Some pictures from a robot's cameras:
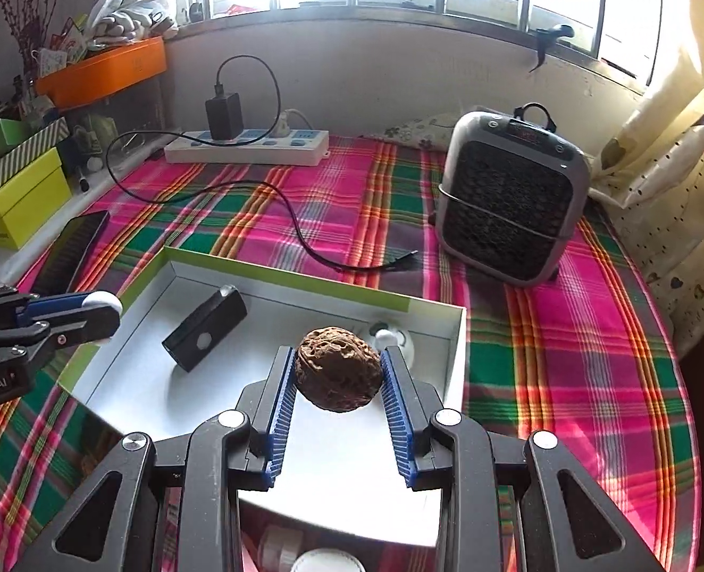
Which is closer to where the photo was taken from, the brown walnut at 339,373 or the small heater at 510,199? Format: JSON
{"result": "brown walnut"}

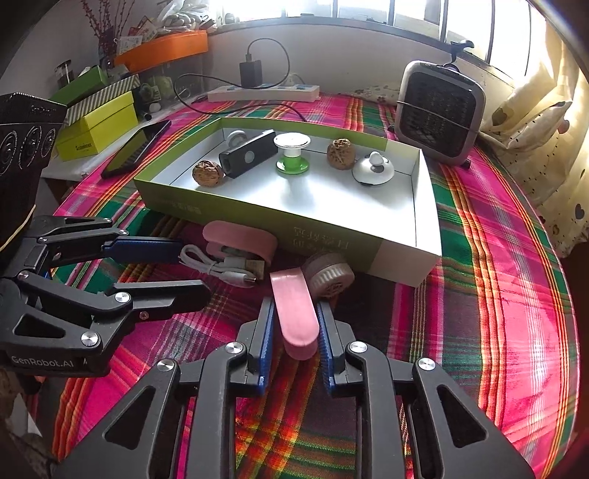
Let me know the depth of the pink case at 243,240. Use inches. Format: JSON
{"result_in": 5.3}

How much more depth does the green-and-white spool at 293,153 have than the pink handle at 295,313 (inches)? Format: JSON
{"result_in": 3.7}

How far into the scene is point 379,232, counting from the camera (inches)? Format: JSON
{"result_in": 6.4}

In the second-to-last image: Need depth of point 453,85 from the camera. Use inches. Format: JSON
{"result_in": 16.9}

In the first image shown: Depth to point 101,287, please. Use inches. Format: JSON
{"result_in": 9.9}

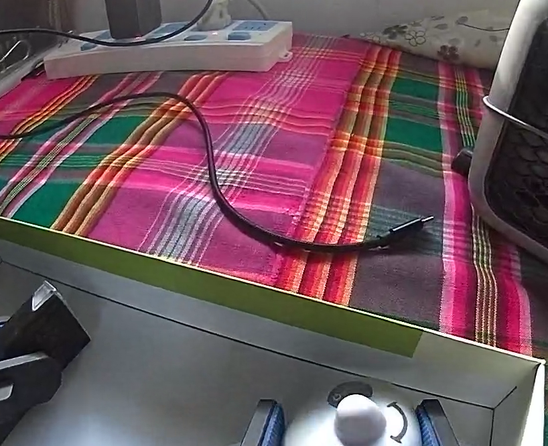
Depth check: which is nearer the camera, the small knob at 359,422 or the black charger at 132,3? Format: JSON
{"result": "small knob"}

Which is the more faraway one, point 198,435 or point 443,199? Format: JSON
{"result": "point 443,199"}

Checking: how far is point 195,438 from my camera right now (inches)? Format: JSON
{"result_in": 4.6}

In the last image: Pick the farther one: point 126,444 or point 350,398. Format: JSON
{"result": "point 126,444"}

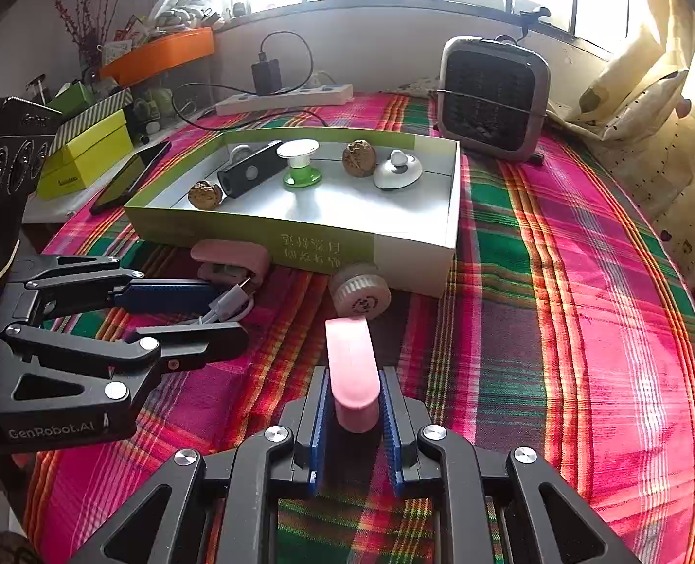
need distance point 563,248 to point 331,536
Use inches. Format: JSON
{"result_in": 9.0}

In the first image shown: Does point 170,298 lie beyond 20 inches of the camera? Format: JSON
{"result": false}

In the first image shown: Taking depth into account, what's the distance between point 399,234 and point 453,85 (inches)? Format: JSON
{"result_in": 12.3}

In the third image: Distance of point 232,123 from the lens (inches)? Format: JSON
{"result_in": 10.2}

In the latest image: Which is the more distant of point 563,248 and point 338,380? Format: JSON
{"result": "point 563,248"}

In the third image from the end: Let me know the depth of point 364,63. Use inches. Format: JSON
{"result_in": 15.8}

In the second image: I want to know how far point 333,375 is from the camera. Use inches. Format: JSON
{"result_in": 2.7}

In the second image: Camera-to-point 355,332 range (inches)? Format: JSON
{"result_in": 4.7}

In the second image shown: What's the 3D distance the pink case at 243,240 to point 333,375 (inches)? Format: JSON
{"result_in": 3.7}

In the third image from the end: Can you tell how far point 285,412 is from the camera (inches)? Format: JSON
{"result_in": 3.6}

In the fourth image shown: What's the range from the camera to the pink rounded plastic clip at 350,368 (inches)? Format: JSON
{"result_in": 4.2}

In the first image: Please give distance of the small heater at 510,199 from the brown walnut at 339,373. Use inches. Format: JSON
{"result_in": 7.6}

